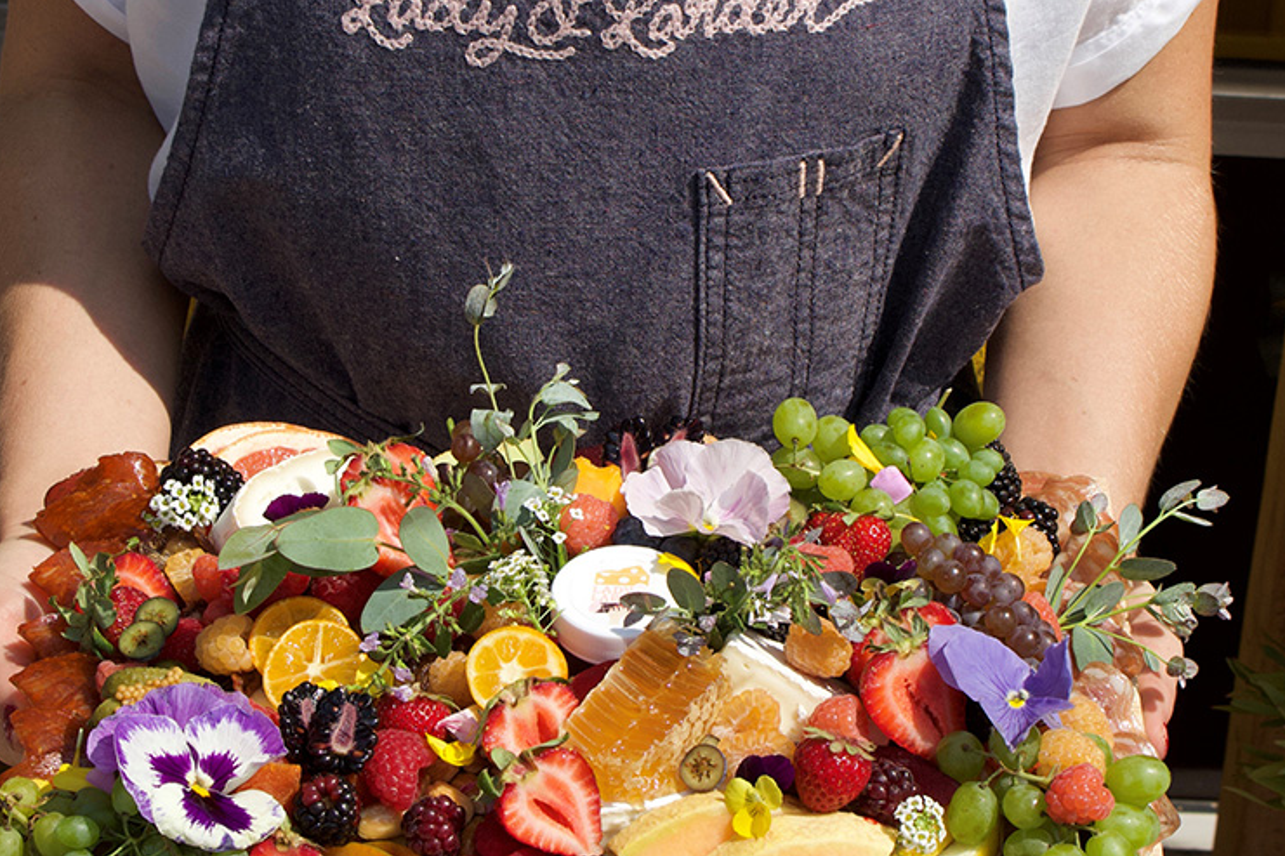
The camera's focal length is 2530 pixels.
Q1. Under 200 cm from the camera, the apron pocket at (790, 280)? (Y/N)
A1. Y

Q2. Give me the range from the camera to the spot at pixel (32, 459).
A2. 95.9 cm

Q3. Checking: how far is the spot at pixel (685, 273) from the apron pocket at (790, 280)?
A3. 4.2 cm

